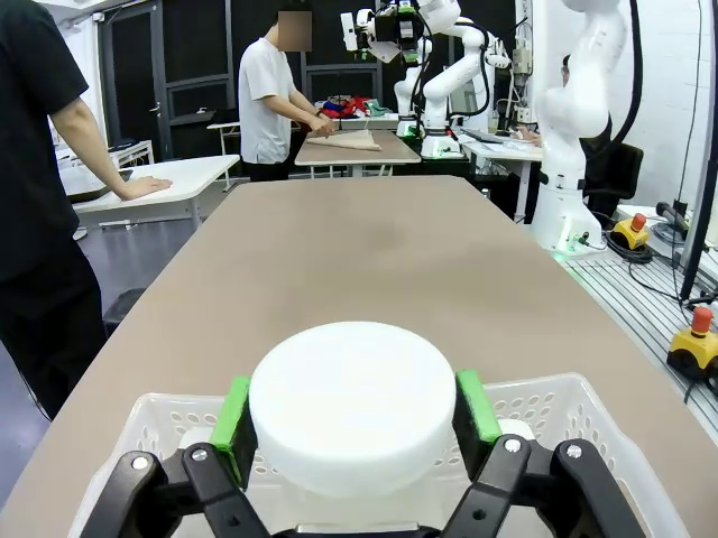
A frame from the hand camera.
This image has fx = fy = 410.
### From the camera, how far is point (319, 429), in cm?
10.1cm

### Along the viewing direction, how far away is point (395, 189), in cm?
90.9cm

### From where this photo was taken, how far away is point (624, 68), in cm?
251.8cm

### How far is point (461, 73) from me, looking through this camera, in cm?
173.0cm

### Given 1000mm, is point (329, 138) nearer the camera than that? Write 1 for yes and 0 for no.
0

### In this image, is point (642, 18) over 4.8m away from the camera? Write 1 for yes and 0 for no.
0

